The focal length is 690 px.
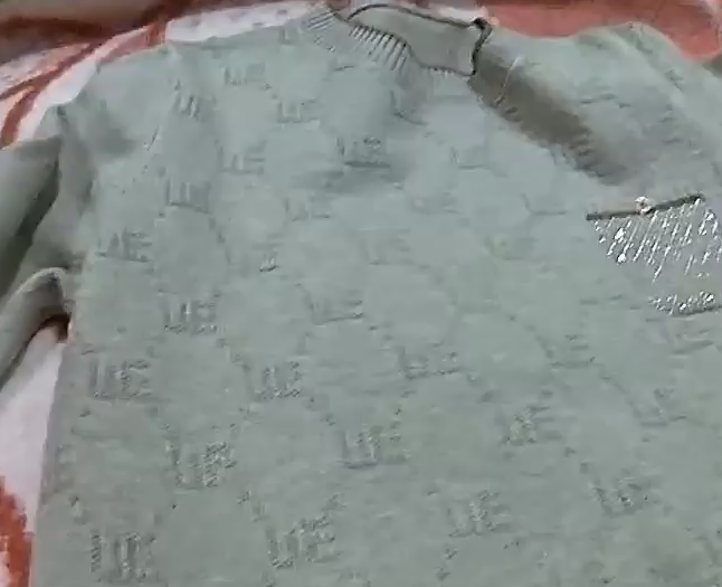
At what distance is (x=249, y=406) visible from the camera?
0.303 meters

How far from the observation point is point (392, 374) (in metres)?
0.319

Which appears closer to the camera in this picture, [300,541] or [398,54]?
[300,541]

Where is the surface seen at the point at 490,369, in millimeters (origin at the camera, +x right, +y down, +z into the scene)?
(61, 35, 324)

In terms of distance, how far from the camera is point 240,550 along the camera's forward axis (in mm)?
254

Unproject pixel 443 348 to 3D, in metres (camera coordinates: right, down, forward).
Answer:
(0.039, 0.026, 0.331)

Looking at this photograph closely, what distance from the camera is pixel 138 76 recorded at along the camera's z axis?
44.3cm

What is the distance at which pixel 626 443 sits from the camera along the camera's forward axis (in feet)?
0.975

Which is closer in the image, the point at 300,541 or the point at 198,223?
the point at 300,541

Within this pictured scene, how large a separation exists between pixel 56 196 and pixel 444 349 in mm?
252

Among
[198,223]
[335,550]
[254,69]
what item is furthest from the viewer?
[254,69]

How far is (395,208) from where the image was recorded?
40.5cm

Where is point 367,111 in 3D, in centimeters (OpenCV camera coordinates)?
(0.5, -11.8, 43.4)

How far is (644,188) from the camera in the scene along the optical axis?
0.430 meters

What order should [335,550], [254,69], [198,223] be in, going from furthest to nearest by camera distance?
[254,69]
[198,223]
[335,550]

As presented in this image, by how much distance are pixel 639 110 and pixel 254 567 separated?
38.8 centimetres

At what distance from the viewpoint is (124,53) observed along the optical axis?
51.6 centimetres

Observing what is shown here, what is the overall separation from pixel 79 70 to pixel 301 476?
396mm

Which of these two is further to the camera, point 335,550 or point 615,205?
point 615,205

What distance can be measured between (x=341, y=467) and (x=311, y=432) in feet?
0.073

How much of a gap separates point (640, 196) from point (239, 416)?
29.6cm

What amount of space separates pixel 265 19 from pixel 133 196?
0.241 meters

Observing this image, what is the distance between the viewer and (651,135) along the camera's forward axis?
17.31 inches
